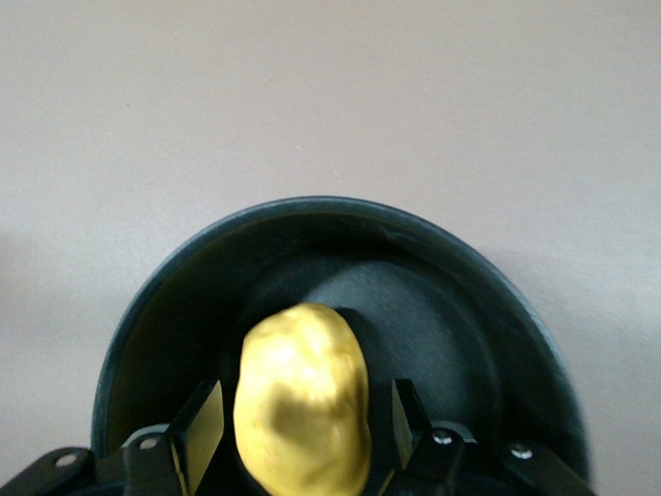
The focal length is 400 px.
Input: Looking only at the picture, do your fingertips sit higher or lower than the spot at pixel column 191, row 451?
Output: higher
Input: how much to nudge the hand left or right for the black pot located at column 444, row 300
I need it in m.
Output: 0.068 m to the right
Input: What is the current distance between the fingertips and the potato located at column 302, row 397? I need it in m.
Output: roughly 0.007 m
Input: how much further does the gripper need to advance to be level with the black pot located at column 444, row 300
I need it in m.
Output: roughly 0.043 m
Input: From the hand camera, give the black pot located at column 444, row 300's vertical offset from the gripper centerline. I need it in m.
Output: 0.029 m up
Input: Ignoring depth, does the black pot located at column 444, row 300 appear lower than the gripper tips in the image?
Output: no
